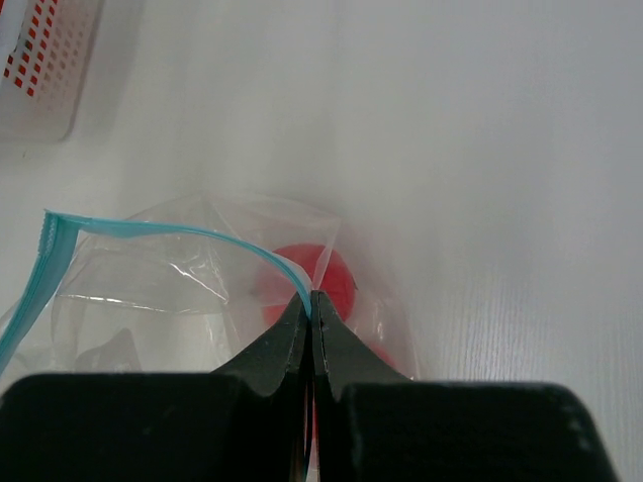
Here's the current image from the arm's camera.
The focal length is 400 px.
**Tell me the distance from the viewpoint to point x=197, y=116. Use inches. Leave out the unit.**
13.8

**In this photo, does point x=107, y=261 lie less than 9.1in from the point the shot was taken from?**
Nope

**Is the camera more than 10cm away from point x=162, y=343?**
Yep

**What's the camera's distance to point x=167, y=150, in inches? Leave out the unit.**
13.7

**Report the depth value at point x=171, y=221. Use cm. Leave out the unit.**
33.7

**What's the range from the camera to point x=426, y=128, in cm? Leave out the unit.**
31.1

